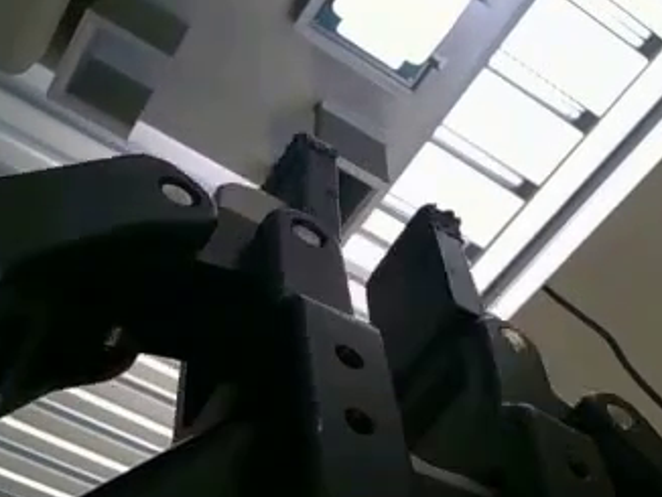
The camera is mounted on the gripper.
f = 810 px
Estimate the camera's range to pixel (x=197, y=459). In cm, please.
7.9 centimeters
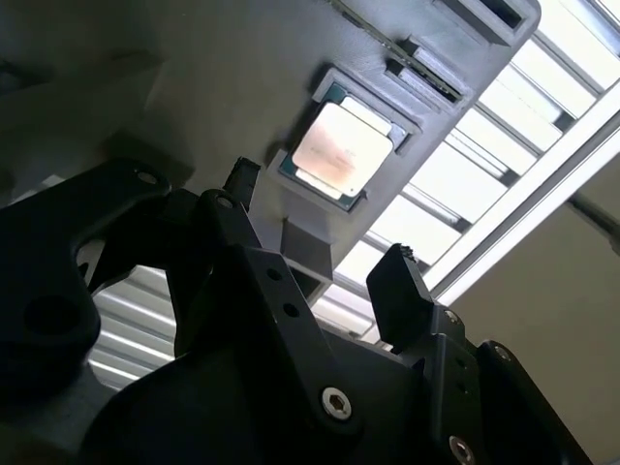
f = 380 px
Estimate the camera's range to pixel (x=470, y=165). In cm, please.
22.5 centimeters
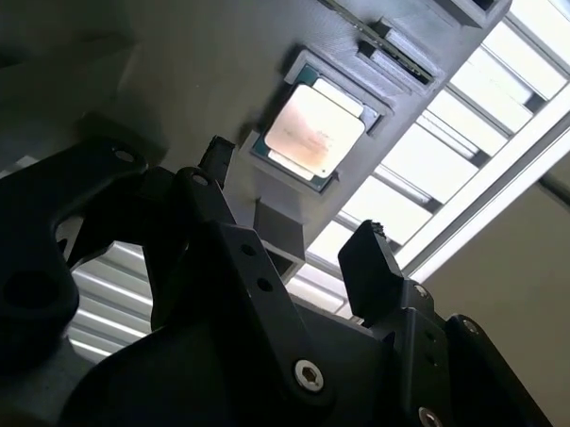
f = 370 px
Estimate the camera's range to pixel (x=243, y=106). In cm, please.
19.9 centimeters
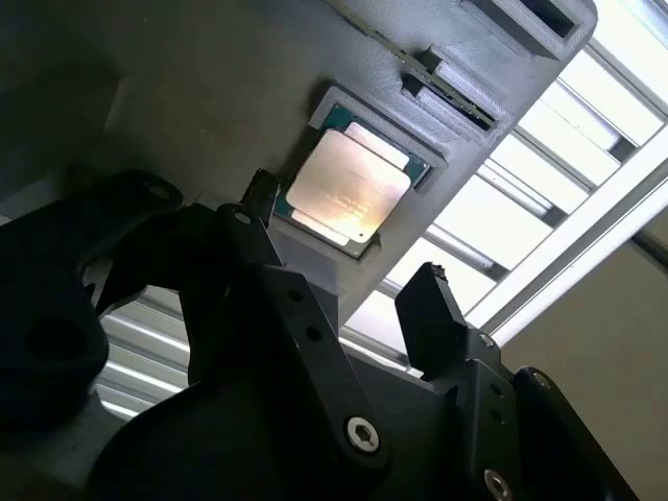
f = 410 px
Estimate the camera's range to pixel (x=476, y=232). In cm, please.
20.7 centimeters
